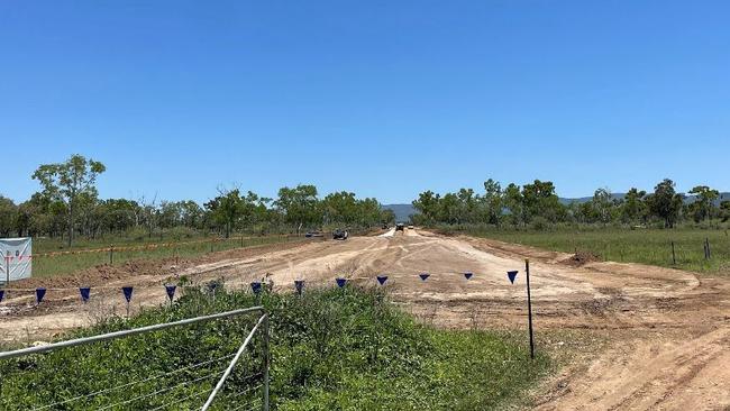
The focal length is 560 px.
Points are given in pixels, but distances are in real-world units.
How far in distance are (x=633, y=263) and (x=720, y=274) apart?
536 cm

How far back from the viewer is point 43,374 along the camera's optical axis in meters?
8.05

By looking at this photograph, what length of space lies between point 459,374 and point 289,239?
54.1 meters

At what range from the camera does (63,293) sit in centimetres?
2066

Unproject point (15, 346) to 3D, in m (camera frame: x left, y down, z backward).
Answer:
(7.08, 2.85, -11.41)

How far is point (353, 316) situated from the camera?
1032 centimetres

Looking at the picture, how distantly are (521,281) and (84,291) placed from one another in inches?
671

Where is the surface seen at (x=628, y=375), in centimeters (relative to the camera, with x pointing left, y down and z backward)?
(-440, 284, -942)

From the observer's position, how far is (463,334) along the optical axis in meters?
12.4

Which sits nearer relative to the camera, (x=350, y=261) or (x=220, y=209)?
(x=350, y=261)

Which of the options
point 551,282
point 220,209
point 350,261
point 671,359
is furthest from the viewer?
point 220,209

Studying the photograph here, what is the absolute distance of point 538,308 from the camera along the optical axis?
677 inches

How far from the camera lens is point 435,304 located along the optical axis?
1823 centimetres

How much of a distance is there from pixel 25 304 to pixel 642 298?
20.3 meters

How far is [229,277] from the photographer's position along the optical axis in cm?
2483

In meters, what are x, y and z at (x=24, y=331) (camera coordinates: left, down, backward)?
(8.51, 3.15, -14.09)

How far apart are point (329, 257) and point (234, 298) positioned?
23756 mm

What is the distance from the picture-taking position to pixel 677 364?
32.9 feet

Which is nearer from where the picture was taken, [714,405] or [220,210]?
[714,405]

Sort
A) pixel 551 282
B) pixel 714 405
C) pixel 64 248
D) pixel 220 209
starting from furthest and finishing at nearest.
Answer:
pixel 220 209 → pixel 64 248 → pixel 551 282 → pixel 714 405

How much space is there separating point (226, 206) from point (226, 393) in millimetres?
59406

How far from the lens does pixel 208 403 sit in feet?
13.8

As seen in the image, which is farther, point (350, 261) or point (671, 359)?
point (350, 261)
